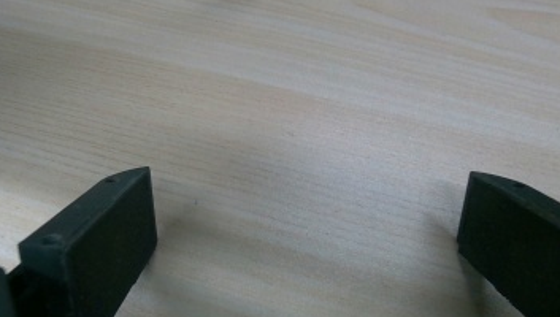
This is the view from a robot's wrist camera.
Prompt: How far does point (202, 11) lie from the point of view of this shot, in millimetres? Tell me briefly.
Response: The distance from the camera to point (202, 11) is 184 millimetres.

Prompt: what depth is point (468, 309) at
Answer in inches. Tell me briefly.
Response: From the viewpoint of this photo, point (468, 309) is 4.4 inches away.

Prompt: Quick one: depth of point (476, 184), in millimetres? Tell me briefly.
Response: Point (476, 184) sits 93 millimetres from the camera.

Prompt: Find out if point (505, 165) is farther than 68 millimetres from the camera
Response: Yes

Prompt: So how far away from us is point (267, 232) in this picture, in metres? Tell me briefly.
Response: Relative to the camera, point (267, 232) sits at a depth of 0.130 metres.

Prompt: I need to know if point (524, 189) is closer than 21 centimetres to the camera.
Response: Yes

